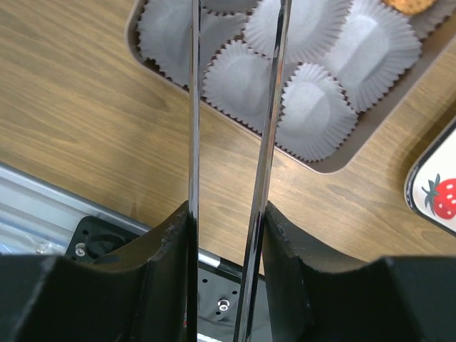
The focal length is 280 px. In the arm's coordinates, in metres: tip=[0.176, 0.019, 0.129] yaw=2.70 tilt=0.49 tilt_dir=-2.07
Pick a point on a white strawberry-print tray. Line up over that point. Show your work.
White strawberry-print tray: pixel (431, 179)
Where the gripper would land: (224, 142)
Offset right in the image: about 0.212 m
Offset up in the image: about -0.043 m
Image right, in the arm's axes = (cos(yaw), sin(yaw)) = (cos(2.70), sin(2.70)) = (-0.904, 0.427)
Image up, in the arm's axes = (-sin(yaw), cos(yaw)) = (-0.427, -0.904)
Move = offset right * image right + offset up * image up = 0.212 * (-0.904, 0.427) + (-0.043) * (-0.427, -0.904) = (-0.173, 0.129) m
Target = tip + move = (0.176, 0.019) + (-0.173, 0.129) = (0.003, 0.148) m
Distance to move = sqrt((-0.173)^2 + 0.129^2) = 0.216 m
Lined up before moving (within 0.02 m)? 0.216 >= 0.02, so no
